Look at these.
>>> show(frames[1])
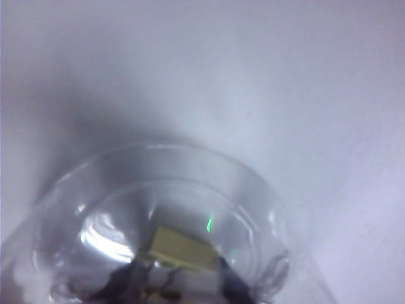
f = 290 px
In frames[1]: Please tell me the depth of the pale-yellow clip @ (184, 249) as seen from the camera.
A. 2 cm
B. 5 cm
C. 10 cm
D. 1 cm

C

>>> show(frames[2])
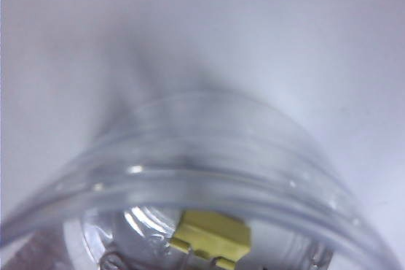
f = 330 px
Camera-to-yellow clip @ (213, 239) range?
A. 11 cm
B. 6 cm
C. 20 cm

A

